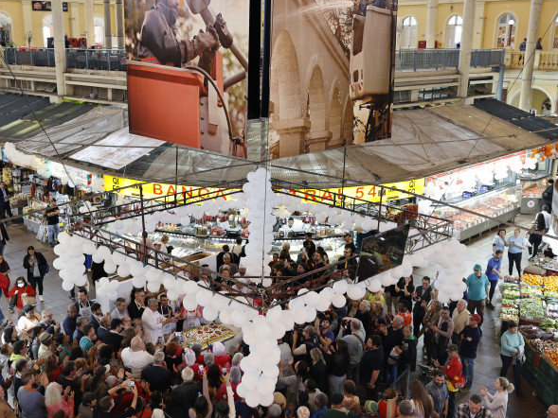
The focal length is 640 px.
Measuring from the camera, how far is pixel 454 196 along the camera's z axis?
1748 centimetres

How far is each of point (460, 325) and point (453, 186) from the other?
5850mm

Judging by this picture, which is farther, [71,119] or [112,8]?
[112,8]

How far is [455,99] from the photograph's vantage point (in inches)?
792

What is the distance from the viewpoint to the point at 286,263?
38.3 feet

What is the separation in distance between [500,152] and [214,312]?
11.7m

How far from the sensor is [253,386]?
21.8 feet

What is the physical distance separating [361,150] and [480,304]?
4.58 m

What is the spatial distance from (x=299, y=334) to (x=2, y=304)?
6.73 metres

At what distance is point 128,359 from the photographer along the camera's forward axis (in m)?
8.13

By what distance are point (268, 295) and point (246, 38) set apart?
3393 millimetres

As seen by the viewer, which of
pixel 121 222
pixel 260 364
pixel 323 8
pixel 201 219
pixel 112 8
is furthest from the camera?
pixel 112 8

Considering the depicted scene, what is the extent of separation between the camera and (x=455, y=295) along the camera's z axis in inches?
360

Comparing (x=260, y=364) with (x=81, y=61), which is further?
(x=81, y=61)

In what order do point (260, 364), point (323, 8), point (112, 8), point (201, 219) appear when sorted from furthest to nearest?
point (112, 8)
point (201, 219)
point (323, 8)
point (260, 364)

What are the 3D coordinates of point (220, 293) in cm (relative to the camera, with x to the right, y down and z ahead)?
(-64, 93, 695)

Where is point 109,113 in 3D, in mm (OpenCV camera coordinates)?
(-4561, -2562, 17018)

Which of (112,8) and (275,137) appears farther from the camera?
(112,8)

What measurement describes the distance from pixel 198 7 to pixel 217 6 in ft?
1.09

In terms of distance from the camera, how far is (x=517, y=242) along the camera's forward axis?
14106mm

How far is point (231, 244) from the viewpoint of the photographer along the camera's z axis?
14.2 meters

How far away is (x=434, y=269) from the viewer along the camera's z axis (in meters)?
15.4

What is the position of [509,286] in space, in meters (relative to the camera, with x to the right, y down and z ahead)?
(4.46, 1.50, 12.69)
